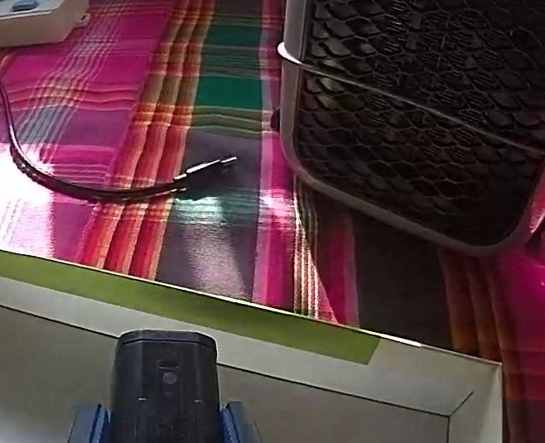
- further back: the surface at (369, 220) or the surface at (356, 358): the surface at (369, 220)
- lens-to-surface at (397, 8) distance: 6 inches
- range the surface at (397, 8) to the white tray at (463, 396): 5 inches
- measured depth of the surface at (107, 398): 6 inches
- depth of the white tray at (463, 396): 6 inches
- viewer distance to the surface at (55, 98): 10 inches
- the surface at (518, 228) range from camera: 7 inches
